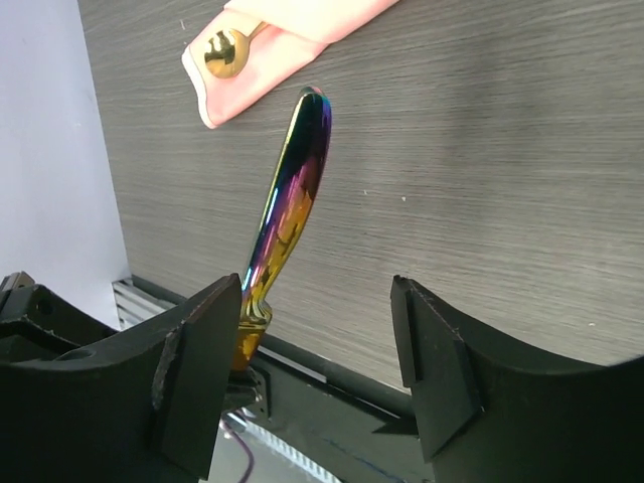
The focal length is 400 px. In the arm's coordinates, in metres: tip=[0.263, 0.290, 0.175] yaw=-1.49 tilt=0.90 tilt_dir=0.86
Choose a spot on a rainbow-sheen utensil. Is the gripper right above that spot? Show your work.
Rainbow-sheen utensil: pixel (303, 158)
Where the gripper would land: (476, 218)
Error right in the picture ≈ 0.008 m (measured in the arm's xy plane; from this camera angle, the point appears left of the landing spot)
Error up in the picture ≈ 0.050 m
Picture right, in the arm's axes = (cos(yaw), sin(yaw)) = (cos(-1.49), sin(-1.49)) = (0.081, -0.997)
Picture up, in the arm's axes = (-sin(yaw), cos(yaw)) = (0.997, 0.081)
Move = error right · picture right + error up · picture up = 0.008 · (0.081, -0.997) + 0.050 · (0.997, 0.081) = (0.050, -0.004) m
Target = tip + move = (0.263, 0.290) + (0.050, -0.004) = (0.313, 0.286) m
Length of the move = √(0.050² + (-0.004)²) = 0.050 m
Lined up (within 0.02 m)? 0.050 ≥ 0.02, so no
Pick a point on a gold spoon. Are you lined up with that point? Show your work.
Gold spoon: pixel (226, 54)
Where the gripper would land: (476, 218)
Error right in the picture ≈ -0.221 m
Error up in the picture ≈ 0.118 m
Picture right, in the arm's axes = (cos(yaw), sin(yaw)) = (cos(-1.49), sin(-1.49)) = (0.081, -0.997)
Picture up, in the arm's axes = (-sin(yaw), cos(yaw)) = (0.997, 0.081)
Move = error right · picture right + error up · picture up = -0.221 · (0.081, -0.997) + 0.118 · (0.997, 0.081) = (0.100, 0.230) m
Target = tip + move = (0.263, 0.290) + (0.100, 0.230) = (0.363, 0.520) m
Length of the move = √(0.100² + 0.230²) = 0.251 m
Lined up (within 0.02 m)? 0.251 ≥ 0.02, so no
